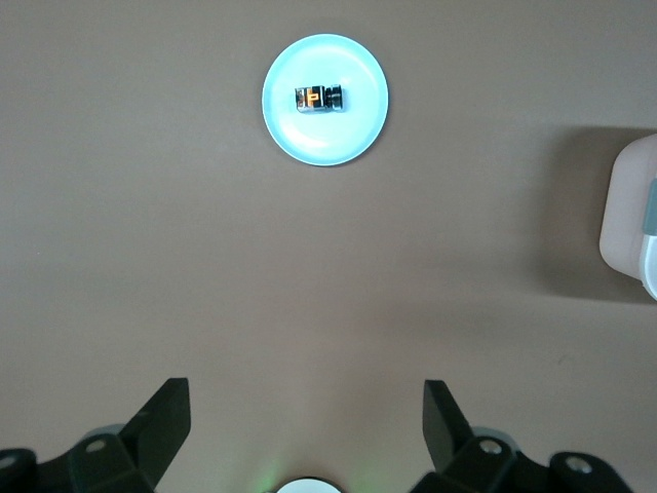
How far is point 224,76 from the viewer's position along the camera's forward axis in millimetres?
603

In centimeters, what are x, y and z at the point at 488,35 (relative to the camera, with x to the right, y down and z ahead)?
(22.5, -31.0, 56.8)

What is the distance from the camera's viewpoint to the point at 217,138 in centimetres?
61.8

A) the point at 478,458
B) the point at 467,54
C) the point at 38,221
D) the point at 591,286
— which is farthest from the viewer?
the point at 38,221

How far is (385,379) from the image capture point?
660mm

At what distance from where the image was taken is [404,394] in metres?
0.662

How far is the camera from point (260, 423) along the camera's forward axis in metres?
0.690

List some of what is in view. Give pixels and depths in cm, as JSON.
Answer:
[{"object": "switch", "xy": [319, 98], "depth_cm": 56.4}]

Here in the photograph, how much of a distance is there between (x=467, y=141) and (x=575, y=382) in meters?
0.426

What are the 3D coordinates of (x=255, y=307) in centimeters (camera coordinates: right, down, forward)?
(-12.6, 9.3, 65.7)

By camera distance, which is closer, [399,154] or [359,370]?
[399,154]

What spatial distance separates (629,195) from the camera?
20.47 inches

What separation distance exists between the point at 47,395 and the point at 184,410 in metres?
0.752

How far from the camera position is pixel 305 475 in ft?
2.293

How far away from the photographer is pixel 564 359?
0.634 meters

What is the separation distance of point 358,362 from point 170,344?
12.65 inches

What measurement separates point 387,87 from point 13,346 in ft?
2.539

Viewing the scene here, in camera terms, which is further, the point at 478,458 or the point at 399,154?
the point at 399,154
